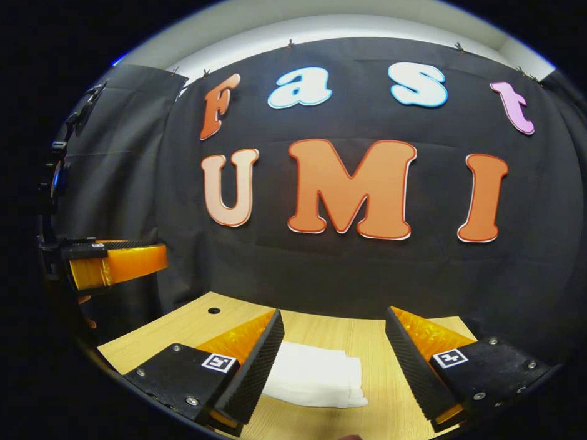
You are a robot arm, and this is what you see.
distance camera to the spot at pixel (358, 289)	59.9 centimetres
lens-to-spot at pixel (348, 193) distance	54.5 centimetres
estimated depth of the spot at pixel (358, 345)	48.6 centimetres
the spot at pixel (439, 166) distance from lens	43.7 centimetres
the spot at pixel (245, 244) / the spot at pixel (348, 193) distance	42.9 centimetres
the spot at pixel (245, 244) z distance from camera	72.9 centimetres
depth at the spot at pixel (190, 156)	77.0 centimetres
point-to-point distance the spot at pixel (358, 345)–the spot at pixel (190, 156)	104.3 centimetres
